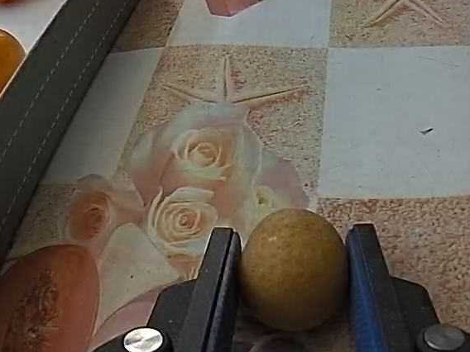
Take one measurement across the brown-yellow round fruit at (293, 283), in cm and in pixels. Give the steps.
True size ≈ 2.8 cm
Edges: (293, 207), (293, 332)
Apparent size = 332 − 207 = 125 px
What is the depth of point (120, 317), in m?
0.119
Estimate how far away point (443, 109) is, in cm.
16.0
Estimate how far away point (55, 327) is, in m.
0.117
